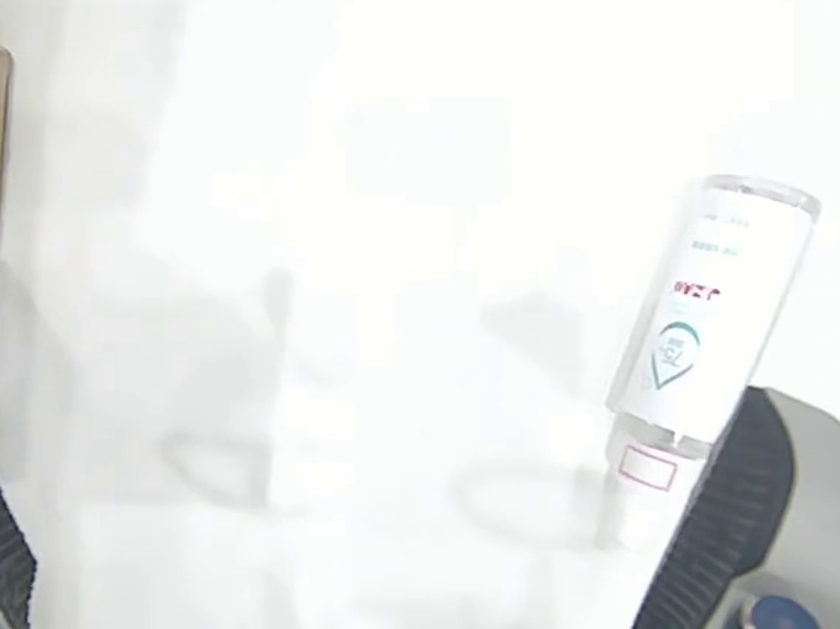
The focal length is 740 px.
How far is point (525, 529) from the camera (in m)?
0.309
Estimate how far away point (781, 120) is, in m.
0.269
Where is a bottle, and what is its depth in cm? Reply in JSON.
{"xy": [712, 313], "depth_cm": 24.7}
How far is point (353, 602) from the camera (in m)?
0.328
